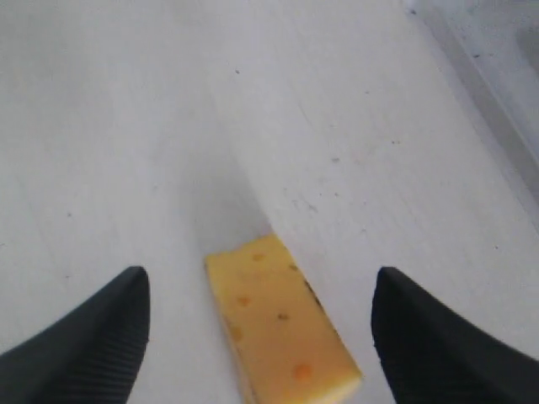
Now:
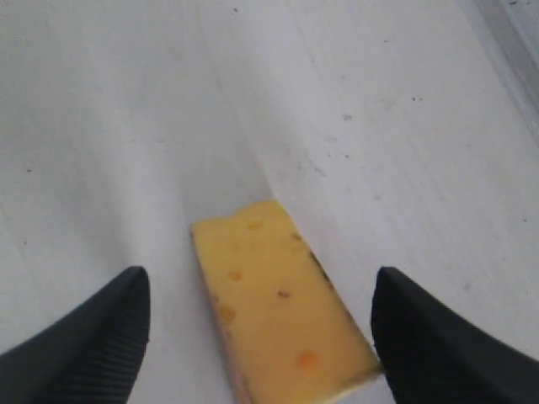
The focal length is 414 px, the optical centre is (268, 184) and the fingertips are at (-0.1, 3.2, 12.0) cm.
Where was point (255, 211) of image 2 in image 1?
[258, 245]
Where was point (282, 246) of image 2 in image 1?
[281, 275]
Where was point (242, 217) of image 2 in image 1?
[248, 251]
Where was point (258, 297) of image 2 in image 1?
[260, 317]
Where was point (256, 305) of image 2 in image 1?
[258, 323]
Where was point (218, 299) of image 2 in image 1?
[228, 321]
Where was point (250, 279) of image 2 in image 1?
[255, 304]
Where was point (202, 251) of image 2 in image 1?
[214, 280]
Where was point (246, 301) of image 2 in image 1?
[250, 321]
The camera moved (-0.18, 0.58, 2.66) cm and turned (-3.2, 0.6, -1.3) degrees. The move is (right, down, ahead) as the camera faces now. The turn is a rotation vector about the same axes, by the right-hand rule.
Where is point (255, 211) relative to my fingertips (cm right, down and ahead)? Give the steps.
In image 1: (258, 245)
Lens distortion: small
Corrected for the turn = (258, 245) rotated by (3.2, -0.6, 1.3) degrees = (253, 221)
Parallax in y = 221 - 211 = 10 px
Pixels from centre = 221 - 184 = 37 px
Depth = (focal length · move down - pixels from centre · move ahead) / parallax = (414 · 0.58 - 37 · 2.66) / 10 = (240.12 - 98.42) / 10 = 141.7 / 10 = 14.2 cm
Right of the camera = (x - centre x) · depth / focal length = (255 - 268) · 14.2 / 414 = -0.4 cm
Down from the camera = (y - centre y) · depth / focal length = (211 - 184) · 14.2 / 414 = 0.9 cm
From the fingertips = (right, down, depth) - fingertips = (-0.4, 0.9, 14.2) - (-0.1, 3.2, 12.0) = (-0.3, -2.3, 2.2) cm
Between the fingers? no
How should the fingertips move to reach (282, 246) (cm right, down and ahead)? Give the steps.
In image 1: (281, 275)
Lens distortion: small
Corrected for the turn = (281, 275) rotated by (3.2, -0.6, 1.3) degrees = (275, 251)
Parallax in x = 275 - 282 = -7 px, too small to triangulate
Estimated depth ≈ 12.2 cm
Right of the camera = (x - centre x) · depth / focal length = (282 - 268) · 12.2 / 414 = 0.4 cm
Down from the camera = (y - centre y) · depth / focal length = (246 - 184) · 12.2 / 414 = 1.8 cm
From the fingertips = (right, down, depth) - fingertips = (0.4, 1.8, 12.2) - (-0.1, 3.2, 12.0) = (0.5, -1.4, 0.2) cm
Between the fingers? maybe
